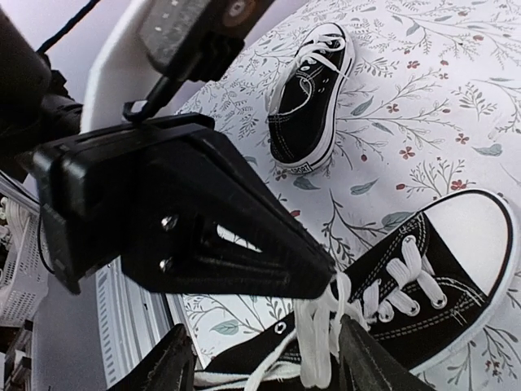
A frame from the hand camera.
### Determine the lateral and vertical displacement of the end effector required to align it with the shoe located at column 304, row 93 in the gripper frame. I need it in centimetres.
The gripper should go 4.4 centimetres to the right and 6.6 centimetres up.

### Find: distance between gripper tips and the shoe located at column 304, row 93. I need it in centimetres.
About 24.1 centimetres straight-line.

